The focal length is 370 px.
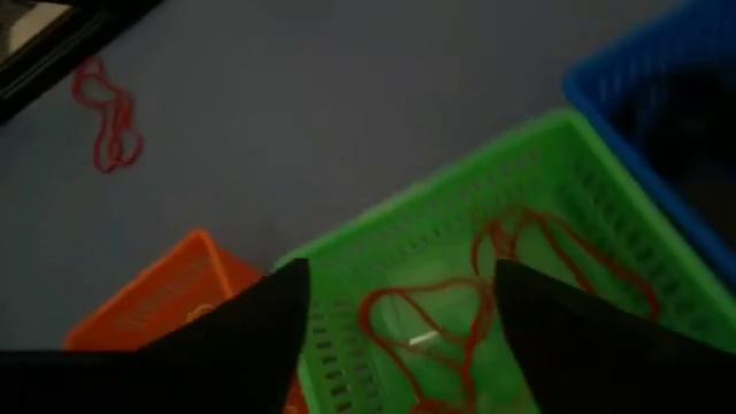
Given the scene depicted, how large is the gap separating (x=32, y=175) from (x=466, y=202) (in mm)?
449

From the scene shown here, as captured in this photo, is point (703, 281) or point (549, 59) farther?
point (549, 59)

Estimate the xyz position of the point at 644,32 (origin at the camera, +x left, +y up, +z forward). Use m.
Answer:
(-0.113, 0.073, 0.155)

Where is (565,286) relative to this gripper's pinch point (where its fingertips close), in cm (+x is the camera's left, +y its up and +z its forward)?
(-3.4, 0.1, -2.3)

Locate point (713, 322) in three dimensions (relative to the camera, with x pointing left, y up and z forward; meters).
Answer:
(-0.112, -0.037, 0.122)

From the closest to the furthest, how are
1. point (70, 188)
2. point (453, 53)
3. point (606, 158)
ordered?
point (606, 158), point (453, 53), point (70, 188)

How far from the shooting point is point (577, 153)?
0.524ft

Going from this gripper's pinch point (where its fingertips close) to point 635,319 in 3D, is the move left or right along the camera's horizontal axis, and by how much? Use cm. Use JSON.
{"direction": "right", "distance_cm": 3.9}

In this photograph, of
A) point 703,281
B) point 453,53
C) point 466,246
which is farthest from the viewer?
point 453,53

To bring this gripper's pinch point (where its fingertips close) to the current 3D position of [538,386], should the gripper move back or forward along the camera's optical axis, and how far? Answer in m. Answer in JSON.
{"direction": "back", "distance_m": 0.024}

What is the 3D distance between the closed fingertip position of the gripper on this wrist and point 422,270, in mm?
104

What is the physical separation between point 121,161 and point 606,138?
37.8cm

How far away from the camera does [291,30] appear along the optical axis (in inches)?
12.42

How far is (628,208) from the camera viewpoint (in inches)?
5.56

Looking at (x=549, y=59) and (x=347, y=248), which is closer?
(x=347, y=248)

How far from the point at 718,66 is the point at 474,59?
4.80 inches

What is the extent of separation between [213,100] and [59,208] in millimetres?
189

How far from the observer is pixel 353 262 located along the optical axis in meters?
0.194

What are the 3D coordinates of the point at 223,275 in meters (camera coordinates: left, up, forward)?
(0.076, -0.034, 0.193)

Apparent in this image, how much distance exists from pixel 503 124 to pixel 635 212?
103 millimetres

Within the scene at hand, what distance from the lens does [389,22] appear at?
280 millimetres

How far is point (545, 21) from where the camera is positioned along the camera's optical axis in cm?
23.5

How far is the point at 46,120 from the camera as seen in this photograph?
1.346 feet

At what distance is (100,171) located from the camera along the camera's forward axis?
0.350m

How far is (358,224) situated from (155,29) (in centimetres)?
36.6

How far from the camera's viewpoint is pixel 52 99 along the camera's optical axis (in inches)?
16.49

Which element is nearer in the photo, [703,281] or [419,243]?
[703,281]
